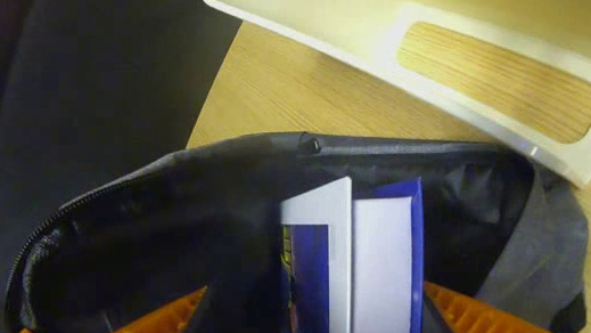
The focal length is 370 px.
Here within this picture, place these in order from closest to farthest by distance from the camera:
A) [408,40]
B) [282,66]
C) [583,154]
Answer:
[583,154] < [408,40] < [282,66]

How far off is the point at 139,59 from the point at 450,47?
0.41 m

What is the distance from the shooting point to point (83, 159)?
1.610ft

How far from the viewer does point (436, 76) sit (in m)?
0.27

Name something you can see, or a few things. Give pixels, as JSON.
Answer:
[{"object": "open schoolbag", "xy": [159, 227]}, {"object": "blue book", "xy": [364, 318]}]

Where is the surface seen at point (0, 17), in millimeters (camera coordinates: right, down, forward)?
(-353, -192, 293)

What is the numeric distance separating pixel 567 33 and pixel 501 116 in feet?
0.28

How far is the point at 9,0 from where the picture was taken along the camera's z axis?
286 millimetres

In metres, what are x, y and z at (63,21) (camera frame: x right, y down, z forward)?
(-0.293, -0.201, 0.356)

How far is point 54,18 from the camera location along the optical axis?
1.136 ft

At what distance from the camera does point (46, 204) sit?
0.48 m

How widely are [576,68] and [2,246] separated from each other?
0.76 metres

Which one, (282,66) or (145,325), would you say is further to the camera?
(282,66)

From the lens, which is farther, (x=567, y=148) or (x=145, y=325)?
(x=567, y=148)

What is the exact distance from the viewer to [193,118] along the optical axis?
0.58 m

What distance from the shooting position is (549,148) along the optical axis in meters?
0.20

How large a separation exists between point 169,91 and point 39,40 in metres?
0.22

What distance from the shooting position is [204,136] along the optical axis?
0.56 meters
